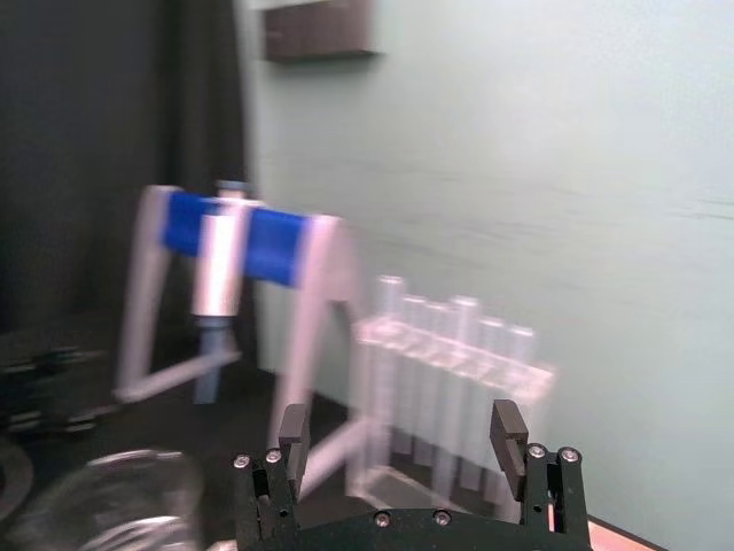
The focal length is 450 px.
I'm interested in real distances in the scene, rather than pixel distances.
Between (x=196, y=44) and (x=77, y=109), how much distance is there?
24.1 cm

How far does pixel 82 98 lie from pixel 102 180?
0.453 feet

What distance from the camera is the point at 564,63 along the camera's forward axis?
617mm

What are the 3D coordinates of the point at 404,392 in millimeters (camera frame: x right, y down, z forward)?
(62, 186, 729)

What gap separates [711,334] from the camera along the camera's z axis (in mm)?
583

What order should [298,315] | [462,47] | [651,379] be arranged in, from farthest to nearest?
[462,47], [651,379], [298,315]

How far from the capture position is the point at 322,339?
101.0 cm

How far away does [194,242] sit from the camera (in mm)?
521

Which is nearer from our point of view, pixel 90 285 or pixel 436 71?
pixel 436 71

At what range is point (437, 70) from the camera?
72.2 cm

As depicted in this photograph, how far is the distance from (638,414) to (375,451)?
1.462 feet

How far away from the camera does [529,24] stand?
2.073ft

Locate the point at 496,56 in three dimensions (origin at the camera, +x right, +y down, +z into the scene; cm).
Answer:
(19.3, -32.6, 66.6)

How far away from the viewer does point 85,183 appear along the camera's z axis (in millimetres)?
785

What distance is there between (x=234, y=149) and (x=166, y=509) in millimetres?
725

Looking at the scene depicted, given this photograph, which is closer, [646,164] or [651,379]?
[646,164]

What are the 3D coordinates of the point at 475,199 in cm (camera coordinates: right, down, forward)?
(17.7, -12.5, 73.0)

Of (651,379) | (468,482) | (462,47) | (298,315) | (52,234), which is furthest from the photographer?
(52,234)

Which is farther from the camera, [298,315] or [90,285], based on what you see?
[90,285]

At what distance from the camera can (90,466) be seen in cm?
31.2

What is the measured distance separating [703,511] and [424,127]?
706 millimetres

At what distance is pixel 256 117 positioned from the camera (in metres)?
0.972

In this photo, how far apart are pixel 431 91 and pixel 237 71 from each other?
0.396 meters
